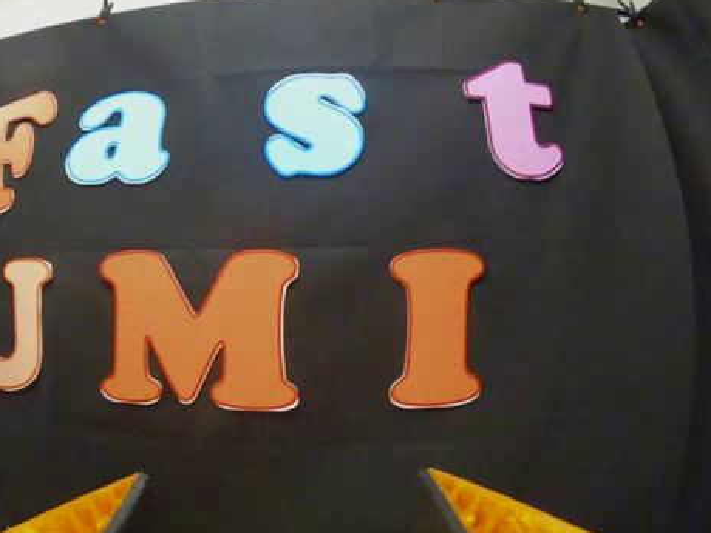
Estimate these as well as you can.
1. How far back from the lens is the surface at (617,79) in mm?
The camera sees the surface at (617,79) at a depth of 798 mm.
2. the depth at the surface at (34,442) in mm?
From the viewpoint of this photo, the surface at (34,442) is 810 mm away.
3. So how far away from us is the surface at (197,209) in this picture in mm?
The distance from the camera to the surface at (197,209) is 841 mm.
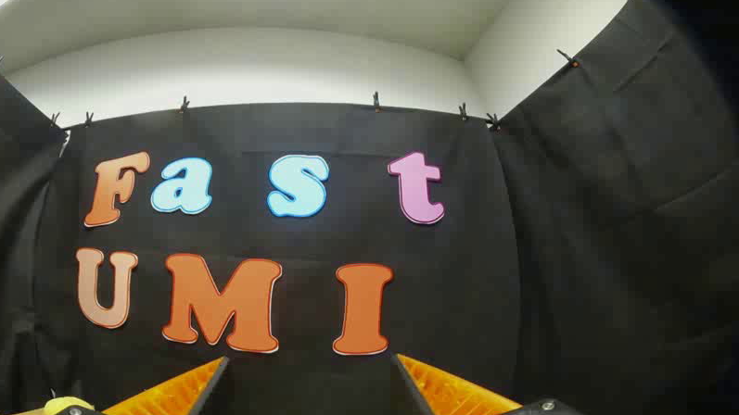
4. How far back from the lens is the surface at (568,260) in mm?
The camera sees the surface at (568,260) at a depth of 639 mm.
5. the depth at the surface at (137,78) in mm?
From the viewpoint of this photo, the surface at (137,78) is 1169 mm away.
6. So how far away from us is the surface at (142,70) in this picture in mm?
The distance from the camera to the surface at (142,70) is 1196 mm.
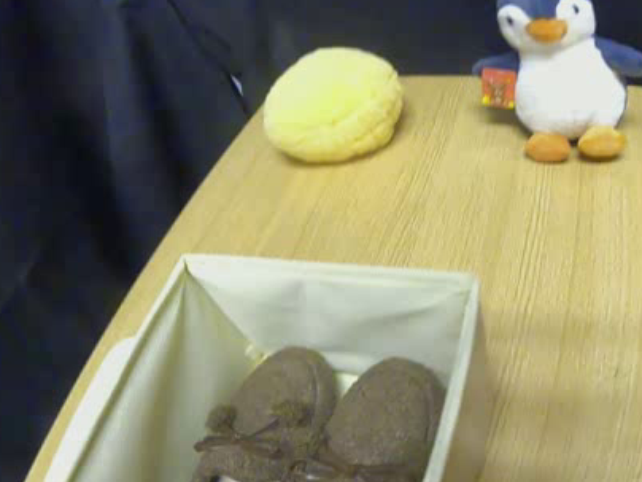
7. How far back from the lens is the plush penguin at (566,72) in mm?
The camera sees the plush penguin at (566,72) at a depth of 466 mm.
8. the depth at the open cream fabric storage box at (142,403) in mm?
From the viewpoint of this photo, the open cream fabric storage box at (142,403) is 298 mm away.
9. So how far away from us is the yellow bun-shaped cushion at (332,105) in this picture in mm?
The distance from the camera to the yellow bun-shaped cushion at (332,105) is 557 mm.
